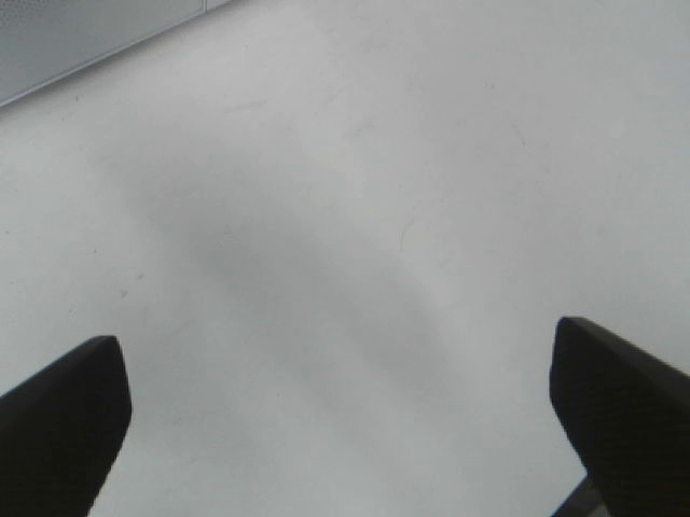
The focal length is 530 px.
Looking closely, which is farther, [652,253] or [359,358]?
[652,253]

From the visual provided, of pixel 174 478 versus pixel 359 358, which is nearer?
pixel 174 478

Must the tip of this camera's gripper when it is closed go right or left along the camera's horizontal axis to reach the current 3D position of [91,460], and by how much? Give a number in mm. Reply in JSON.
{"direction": "left", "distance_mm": 49}

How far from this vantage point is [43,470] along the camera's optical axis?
0.293 feet

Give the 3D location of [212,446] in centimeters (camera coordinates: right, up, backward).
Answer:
(-6.0, -9.8, -24.8)

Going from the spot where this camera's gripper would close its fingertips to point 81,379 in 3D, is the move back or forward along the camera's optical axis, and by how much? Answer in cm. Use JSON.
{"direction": "back", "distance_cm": 2.0}

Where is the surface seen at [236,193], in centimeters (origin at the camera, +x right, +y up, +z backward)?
(-5.6, 2.2, -28.0)

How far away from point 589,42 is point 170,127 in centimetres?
29.2

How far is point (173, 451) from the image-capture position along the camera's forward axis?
243 millimetres

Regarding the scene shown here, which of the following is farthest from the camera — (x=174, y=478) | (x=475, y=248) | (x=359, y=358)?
(x=475, y=248)

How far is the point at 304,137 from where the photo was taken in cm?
30.0

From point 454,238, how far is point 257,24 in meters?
0.169

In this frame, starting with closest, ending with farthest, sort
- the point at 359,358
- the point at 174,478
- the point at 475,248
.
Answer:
the point at 174,478 < the point at 359,358 < the point at 475,248

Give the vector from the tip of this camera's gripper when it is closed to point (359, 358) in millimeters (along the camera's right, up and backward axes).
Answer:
(9, -33, -157)

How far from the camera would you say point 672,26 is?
1.322ft

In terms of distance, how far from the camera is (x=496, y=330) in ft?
1.000

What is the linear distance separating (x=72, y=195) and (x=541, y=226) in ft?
0.865

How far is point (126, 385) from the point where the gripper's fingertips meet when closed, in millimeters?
49

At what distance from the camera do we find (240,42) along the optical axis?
303mm

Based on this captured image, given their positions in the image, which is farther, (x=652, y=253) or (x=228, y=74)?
(x=652, y=253)

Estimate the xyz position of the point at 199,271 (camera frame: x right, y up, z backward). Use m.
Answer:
(-0.071, -0.018, -0.265)

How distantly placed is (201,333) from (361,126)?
14.8 cm

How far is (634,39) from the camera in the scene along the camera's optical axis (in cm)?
39.0

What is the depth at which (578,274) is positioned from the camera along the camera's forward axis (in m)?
0.330

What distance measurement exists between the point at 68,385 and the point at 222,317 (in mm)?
166

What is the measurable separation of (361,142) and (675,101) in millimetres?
243

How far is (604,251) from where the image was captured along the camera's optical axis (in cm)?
33.9
